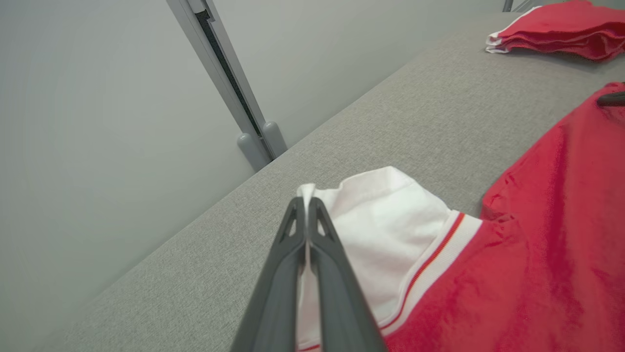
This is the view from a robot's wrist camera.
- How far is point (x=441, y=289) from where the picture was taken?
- The depth of point (x=441, y=289) is 161 mm.
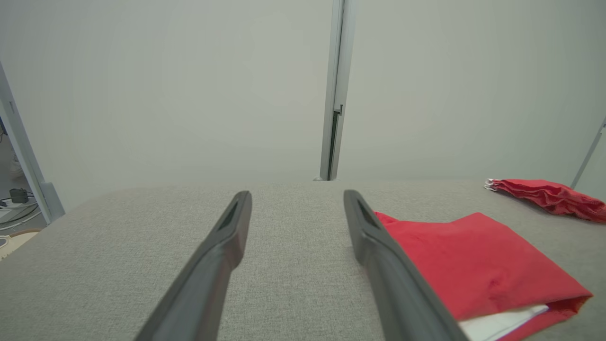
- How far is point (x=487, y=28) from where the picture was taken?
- The depth of point (x=487, y=28) is 676 mm.
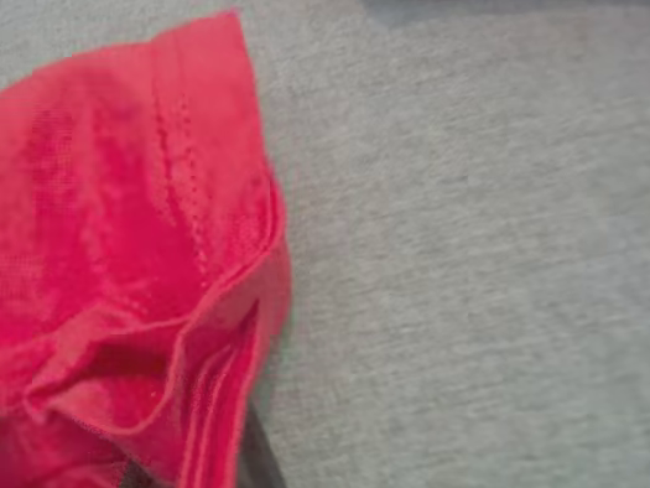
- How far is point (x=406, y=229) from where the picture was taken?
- The depth of point (x=406, y=229) is 122 mm.
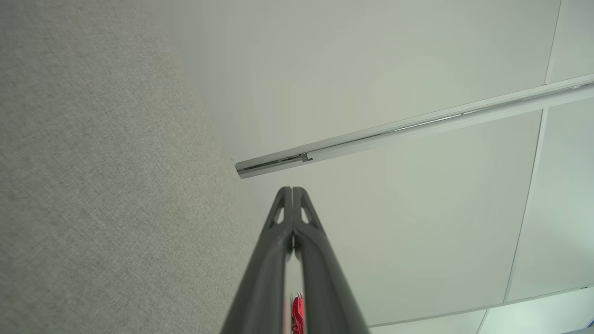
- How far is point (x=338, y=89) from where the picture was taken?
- The depth of point (x=338, y=89) is 669 mm.
